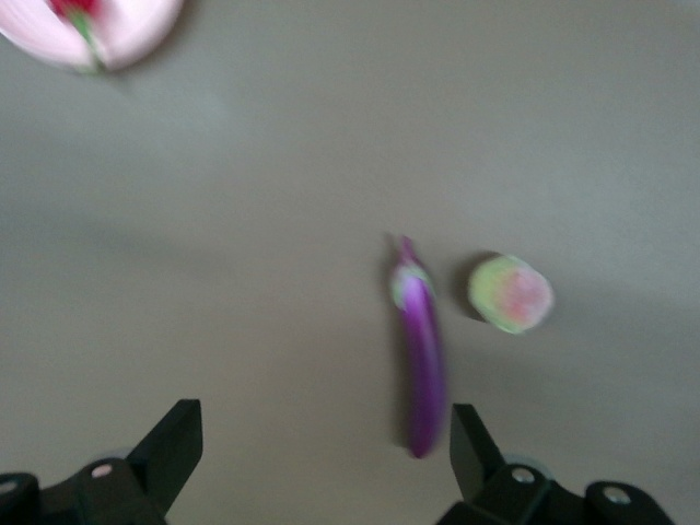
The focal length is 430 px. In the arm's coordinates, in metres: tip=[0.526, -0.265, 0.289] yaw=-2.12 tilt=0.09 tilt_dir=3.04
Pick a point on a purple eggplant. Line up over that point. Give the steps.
Purple eggplant: pixel (411, 290)
Spot straight below the gripper: (333, 280)
Offset right in the picture ≈ 0.078 m
Offset up in the picture ≈ -0.005 m
Picture right, in the arm's axes = (cos(yaw), sin(yaw)) = (cos(-2.12), sin(-2.12)) = (-0.522, -0.853)
Picture up, in the arm's axes = (-sin(yaw), cos(yaw)) = (0.853, -0.522)
Move = offset right * picture right + offset up * picture up = 0.078 * (-0.522, -0.853) + (-0.005) * (0.853, -0.522) = (-0.045, -0.064) m
Target = tip + move = (0.526, -0.265) + (-0.045, -0.064) = (0.481, -0.329) m
Distance to move = sqrt((-0.045)^2 + (-0.064)^2) = 0.078 m
Lined up before moving (within 0.02 m)? 0.078 >= 0.02, so no
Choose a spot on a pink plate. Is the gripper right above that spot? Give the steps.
Pink plate: pixel (129, 27)
Spot straight below the gripper: (333, 280)
Offset right in the picture ≈ -0.178 m
Offset up in the picture ≈ 0.245 m
Picture right, in the arm's axes = (cos(yaw), sin(yaw)) = (cos(-2.12), sin(-2.12)) = (-0.522, -0.853)
Picture up, in the arm's axes = (-sin(yaw), cos(yaw)) = (0.853, -0.522)
Move = offset right * picture right + offset up * picture up = -0.178 * (-0.522, -0.853) + 0.245 * (0.853, -0.522) = (0.302, 0.024) m
Target = tip + move = (0.526, -0.265) + (0.302, 0.024) = (0.828, -0.241) m
Distance to move = sqrt(0.302^2 + 0.024^2) = 0.303 m
Lined up (within 0.02 m)? 0.303 >= 0.02, so no
